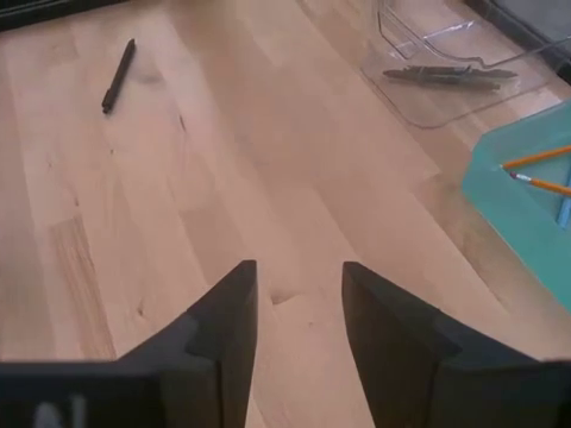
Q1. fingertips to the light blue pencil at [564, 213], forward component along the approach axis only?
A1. 27.4 cm

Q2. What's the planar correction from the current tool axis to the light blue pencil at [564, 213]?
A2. 28.9 cm to the right, 8.3 cm down

